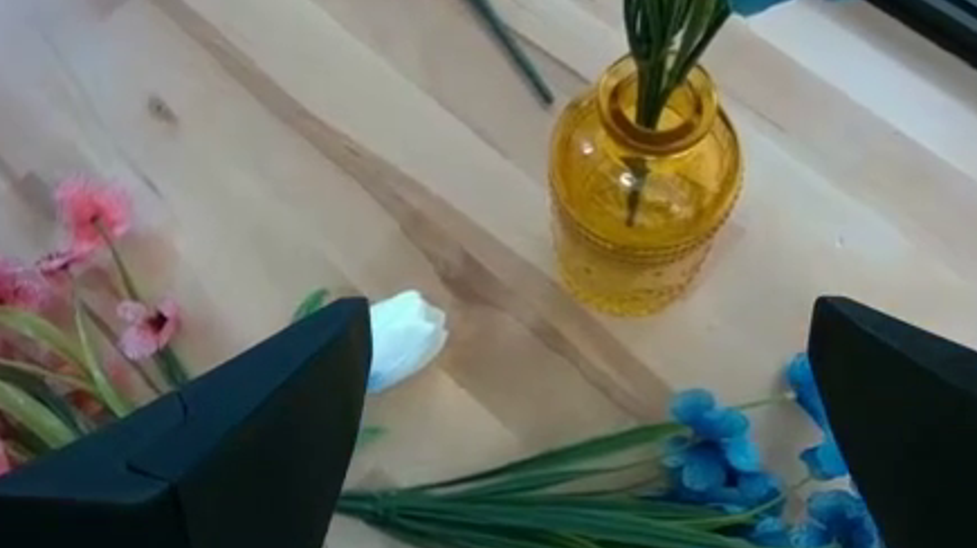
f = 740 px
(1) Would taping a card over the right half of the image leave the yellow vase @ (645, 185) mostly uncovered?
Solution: No.
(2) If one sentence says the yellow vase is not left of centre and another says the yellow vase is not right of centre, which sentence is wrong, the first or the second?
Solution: The second.
